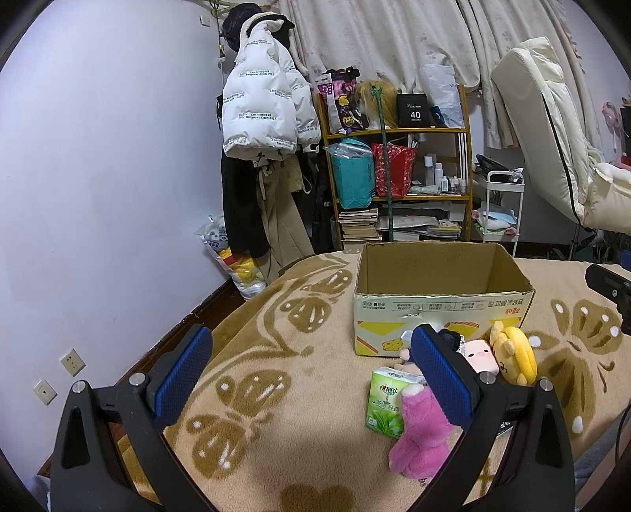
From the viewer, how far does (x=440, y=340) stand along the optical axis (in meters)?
0.087

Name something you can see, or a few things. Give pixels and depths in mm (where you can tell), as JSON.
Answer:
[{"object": "yellow plush", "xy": [513, 354]}, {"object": "pink pig plush", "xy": [479, 354], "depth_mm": 224}, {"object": "pink furry plush", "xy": [419, 437], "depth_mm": 154}, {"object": "green tissue pack", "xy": [384, 401], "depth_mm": 208}, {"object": "tan patterned blanket", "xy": [283, 354], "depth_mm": 366}]

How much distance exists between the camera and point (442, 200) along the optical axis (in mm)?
1057

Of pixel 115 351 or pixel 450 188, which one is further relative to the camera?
pixel 450 188

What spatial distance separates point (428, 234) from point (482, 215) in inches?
11.79

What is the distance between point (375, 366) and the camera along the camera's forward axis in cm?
30.5

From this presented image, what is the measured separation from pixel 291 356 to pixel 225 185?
896mm

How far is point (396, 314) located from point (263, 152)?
32.75 inches

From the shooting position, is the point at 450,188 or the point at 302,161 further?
the point at 302,161

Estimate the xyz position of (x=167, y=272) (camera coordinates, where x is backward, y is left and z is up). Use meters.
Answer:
(-0.970, 0.659, -0.069)

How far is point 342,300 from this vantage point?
46.1 centimetres

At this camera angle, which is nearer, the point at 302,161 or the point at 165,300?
the point at 165,300

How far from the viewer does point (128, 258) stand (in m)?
0.787

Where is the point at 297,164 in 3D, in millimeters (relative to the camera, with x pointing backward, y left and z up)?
(-1122, 72, 453)

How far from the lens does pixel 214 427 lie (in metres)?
0.248

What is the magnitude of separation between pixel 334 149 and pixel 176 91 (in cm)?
85.1

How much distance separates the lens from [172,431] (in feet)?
0.765

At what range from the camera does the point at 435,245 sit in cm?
35.9
